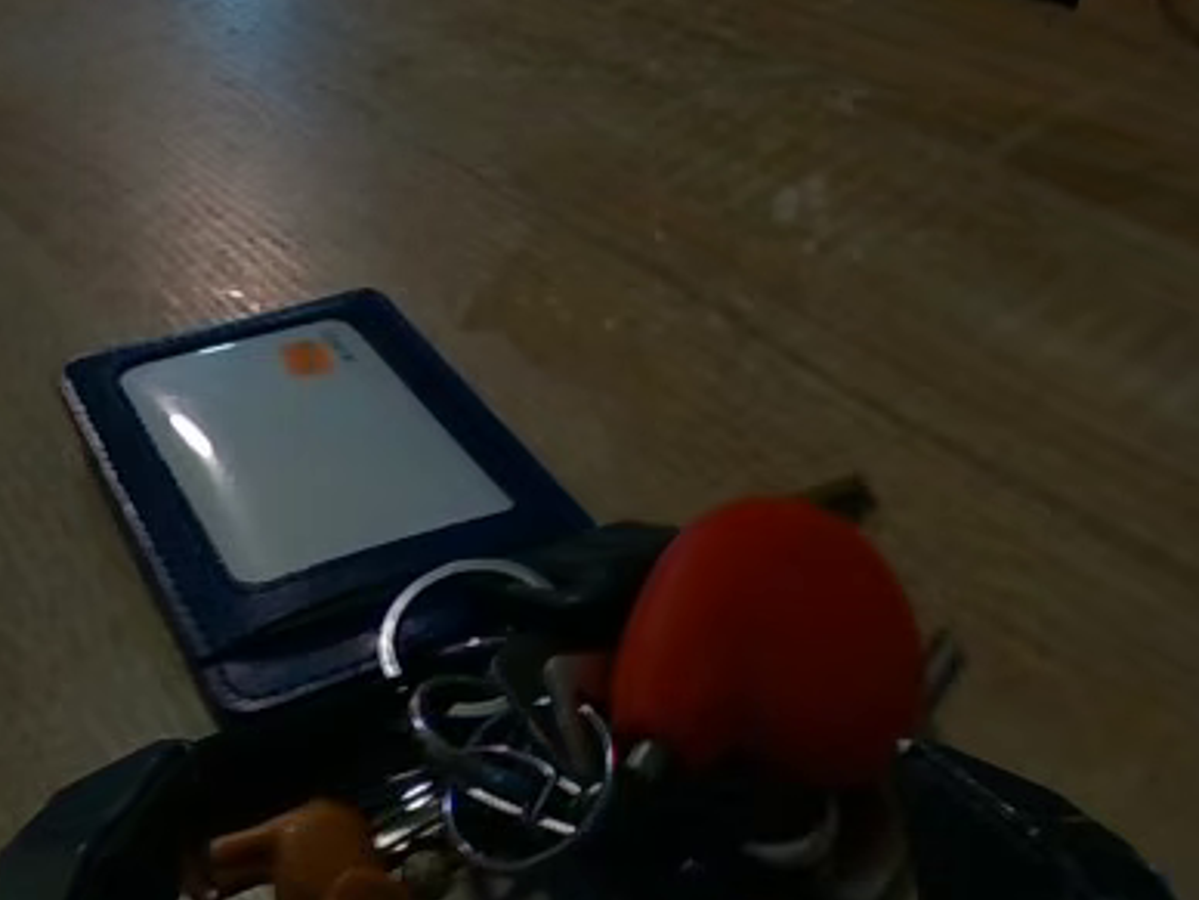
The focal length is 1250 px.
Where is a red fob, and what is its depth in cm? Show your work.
Pixel: (771, 651)
Edge pixels: (630, 618), (921, 657)
Span in the image = sqrt((921 - 630)^2 + (657 - 618)^2) = 294 px
Actual span ≈ 3.8 cm
Distance = focal length * actual span / span in the image = 1250 * 3.8 / 294 = 16.2 cm
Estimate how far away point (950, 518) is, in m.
0.208
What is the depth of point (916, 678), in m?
0.158
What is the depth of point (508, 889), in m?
0.160
